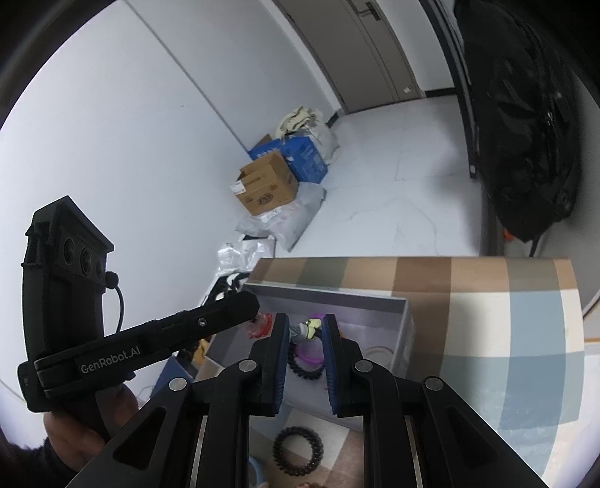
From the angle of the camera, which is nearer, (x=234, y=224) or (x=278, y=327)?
(x=278, y=327)

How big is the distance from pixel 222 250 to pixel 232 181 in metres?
0.391

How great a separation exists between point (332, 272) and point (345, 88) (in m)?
2.362

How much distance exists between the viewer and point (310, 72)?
1716 millimetres

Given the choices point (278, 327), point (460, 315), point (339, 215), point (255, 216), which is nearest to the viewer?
point (278, 327)

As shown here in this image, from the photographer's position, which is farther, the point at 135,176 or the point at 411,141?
the point at 411,141

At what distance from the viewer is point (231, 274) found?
1.081 metres

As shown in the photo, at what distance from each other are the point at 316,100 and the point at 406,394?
2337 mm

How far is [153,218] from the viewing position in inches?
32.49

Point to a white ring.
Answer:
(379,353)

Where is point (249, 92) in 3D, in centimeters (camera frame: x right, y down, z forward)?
(-37.2, -110.1, 118.5)

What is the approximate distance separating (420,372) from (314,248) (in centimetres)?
85.5

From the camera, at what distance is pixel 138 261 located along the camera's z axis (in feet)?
2.566

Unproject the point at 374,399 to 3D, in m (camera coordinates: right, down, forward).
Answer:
(0.022, 0.044, 0.062)

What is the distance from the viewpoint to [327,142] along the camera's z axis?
138.4cm

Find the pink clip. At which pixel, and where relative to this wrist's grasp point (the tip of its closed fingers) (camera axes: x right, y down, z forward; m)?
(261, 327), offset (-0.031, 0.008, 0.019)

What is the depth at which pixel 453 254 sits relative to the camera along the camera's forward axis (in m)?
0.648

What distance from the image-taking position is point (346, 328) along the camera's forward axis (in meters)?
0.224

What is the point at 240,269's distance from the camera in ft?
3.500
